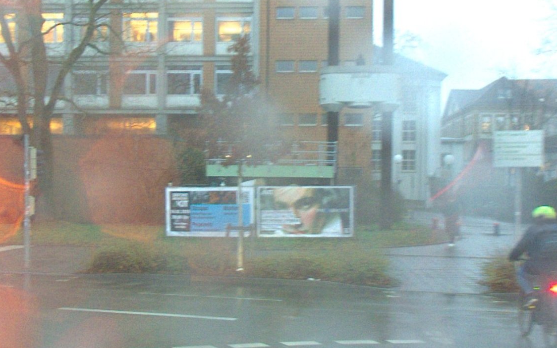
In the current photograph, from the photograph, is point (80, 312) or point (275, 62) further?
point (275, 62)

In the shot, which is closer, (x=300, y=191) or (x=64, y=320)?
(x=64, y=320)

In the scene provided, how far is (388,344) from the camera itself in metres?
9.95

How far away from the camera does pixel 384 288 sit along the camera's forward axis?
711 inches

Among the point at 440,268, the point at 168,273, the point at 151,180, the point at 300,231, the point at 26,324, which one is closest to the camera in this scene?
the point at 26,324

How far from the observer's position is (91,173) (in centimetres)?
4432

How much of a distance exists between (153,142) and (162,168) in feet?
4.68

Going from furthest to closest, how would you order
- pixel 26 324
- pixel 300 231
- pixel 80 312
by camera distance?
pixel 300 231 → pixel 80 312 → pixel 26 324

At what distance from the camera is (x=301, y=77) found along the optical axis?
5746 centimetres

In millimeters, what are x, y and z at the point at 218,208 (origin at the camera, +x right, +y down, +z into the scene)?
(-2173, 1182, 29063)

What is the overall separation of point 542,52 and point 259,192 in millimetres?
25889

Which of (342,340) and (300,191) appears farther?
(300,191)

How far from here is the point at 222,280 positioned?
18.7m

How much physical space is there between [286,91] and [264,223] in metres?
29.7

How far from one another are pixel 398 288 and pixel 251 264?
3541 millimetres

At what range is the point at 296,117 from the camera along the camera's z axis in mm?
57430

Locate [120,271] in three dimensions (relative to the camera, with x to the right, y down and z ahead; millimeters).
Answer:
(-4011, 2351, 20061)

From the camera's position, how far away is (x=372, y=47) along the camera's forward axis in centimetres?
5745

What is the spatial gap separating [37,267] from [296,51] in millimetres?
38273

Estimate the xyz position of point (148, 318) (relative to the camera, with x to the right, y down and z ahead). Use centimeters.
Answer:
(-195, 207, 1183)

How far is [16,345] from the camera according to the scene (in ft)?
30.0

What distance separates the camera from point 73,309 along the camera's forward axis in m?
13.0

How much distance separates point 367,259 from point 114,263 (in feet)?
21.1
